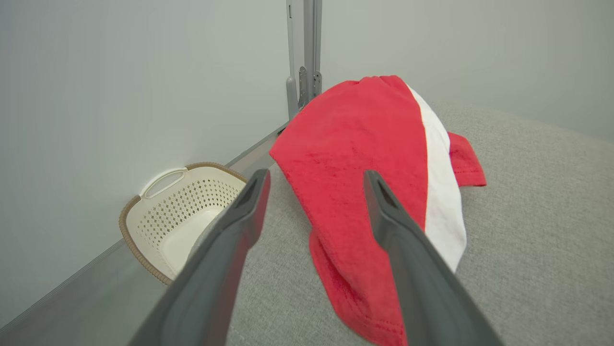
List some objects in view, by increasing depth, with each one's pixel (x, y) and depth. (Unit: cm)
- red and white cloth: [381, 124], 20.9 cm
- white plastic laundry basket: [160, 225], 58.3 cm

